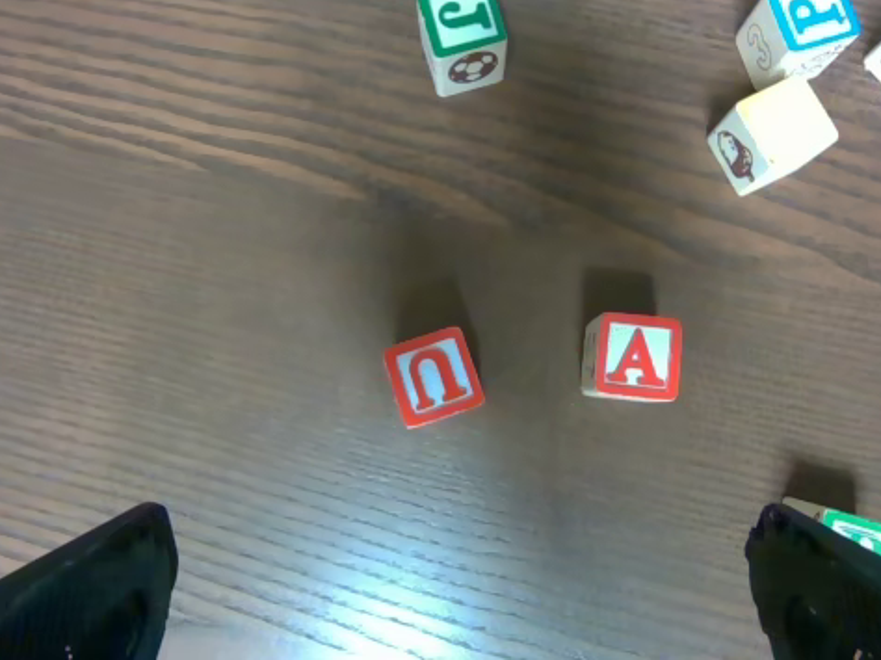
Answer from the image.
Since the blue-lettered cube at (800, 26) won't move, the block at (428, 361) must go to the right in the image to meet it.
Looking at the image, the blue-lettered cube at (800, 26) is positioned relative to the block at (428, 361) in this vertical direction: up.
